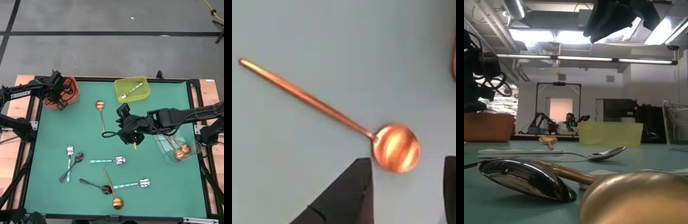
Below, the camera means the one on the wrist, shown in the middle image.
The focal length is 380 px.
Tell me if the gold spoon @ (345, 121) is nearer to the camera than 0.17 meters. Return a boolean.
False
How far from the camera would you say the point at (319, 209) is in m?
0.073 meters.
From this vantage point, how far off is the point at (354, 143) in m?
0.373 meters.
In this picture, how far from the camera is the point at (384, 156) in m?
0.382 meters.
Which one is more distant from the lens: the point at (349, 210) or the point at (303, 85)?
The point at (303, 85).
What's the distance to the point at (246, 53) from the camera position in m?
0.299 meters.
